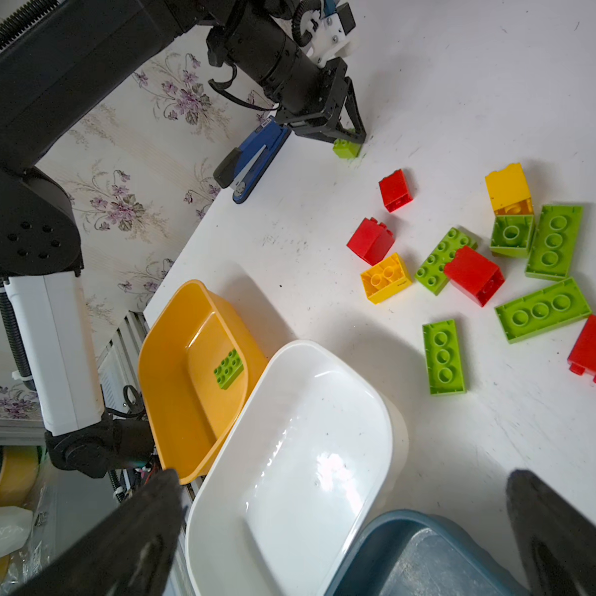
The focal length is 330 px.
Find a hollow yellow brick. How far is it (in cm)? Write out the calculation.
Location: (386, 278)
Opposite edges: (365, 291), (405, 267)
Apparent size = sqrt((405 - 365)^2 + (291 - 267)^2) = 47 px
True size: about 5.0 cm
Depth = focal length * true size / apparent size = 330 * 5.0 / 47 = 35.1 cm
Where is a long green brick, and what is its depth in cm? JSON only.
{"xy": [552, 307], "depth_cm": 27.8}
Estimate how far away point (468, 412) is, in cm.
29.4
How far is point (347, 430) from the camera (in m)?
0.348
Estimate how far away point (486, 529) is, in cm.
26.0
